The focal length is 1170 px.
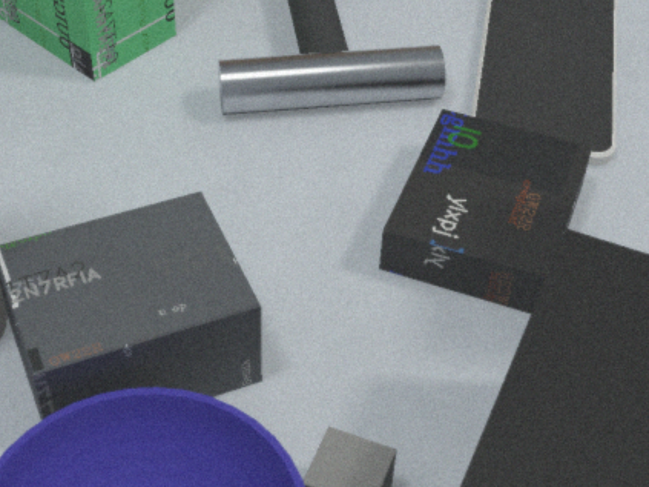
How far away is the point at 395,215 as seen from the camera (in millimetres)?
498

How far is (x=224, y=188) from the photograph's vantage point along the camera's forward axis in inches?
21.41

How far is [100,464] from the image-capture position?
422 mm

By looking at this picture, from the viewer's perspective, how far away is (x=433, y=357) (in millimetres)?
478

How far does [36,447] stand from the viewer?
40.8 centimetres

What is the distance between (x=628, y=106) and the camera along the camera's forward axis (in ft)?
1.952

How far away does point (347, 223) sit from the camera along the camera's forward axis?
1.739 ft
